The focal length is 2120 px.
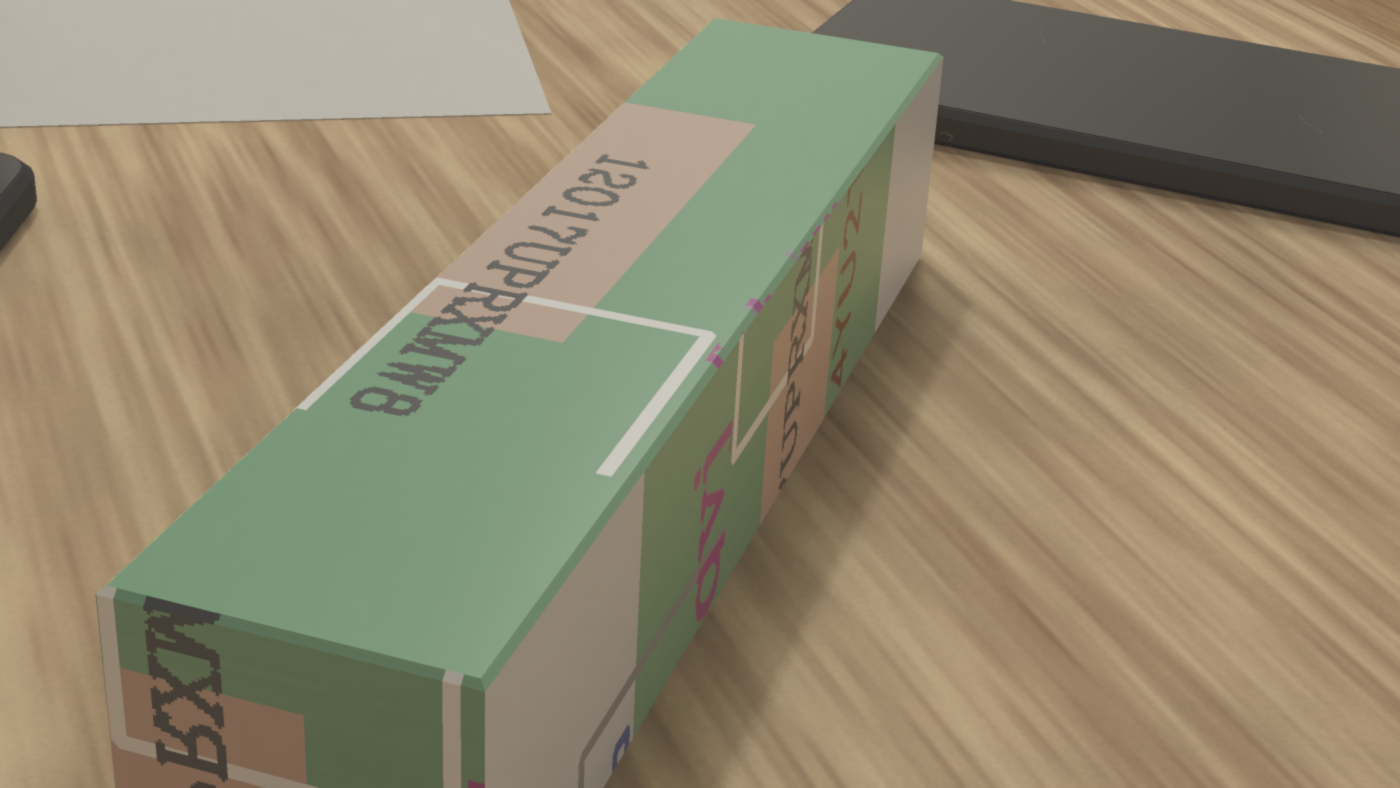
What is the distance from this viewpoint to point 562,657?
0.216 metres

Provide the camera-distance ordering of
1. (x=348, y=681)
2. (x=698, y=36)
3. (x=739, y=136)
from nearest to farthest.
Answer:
1. (x=348, y=681)
2. (x=739, y=136)
3. (x=698, y=36)

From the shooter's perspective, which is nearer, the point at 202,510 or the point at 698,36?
the point at 202,510

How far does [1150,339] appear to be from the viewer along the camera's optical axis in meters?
0.351

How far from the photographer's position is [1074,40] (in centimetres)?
45.9

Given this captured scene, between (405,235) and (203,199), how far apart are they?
0.039 m

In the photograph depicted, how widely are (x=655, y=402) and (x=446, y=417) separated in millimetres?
24

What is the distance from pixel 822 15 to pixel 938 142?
3.19 inches

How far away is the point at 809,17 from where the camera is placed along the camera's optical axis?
0.489 metres

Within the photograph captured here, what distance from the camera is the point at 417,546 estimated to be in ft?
0.705

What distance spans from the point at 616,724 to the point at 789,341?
0.068 m

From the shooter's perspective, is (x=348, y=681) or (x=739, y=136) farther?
(x=739, y=136)

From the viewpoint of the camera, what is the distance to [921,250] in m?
0.374

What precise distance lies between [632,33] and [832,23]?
0.046m

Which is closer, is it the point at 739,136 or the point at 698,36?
the point at 739,136

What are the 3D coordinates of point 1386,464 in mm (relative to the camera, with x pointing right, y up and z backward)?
(103, -11, -318)

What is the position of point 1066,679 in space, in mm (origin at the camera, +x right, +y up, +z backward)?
(46, -36, -266)

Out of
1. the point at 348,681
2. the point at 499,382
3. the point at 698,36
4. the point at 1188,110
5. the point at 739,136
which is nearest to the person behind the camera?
the point at 348,681

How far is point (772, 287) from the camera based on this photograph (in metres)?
0.274

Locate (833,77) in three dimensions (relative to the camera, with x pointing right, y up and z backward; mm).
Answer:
(22, 51, -343)

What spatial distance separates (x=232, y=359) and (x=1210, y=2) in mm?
285

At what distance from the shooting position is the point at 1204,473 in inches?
12.32

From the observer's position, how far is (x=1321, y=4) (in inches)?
102.30
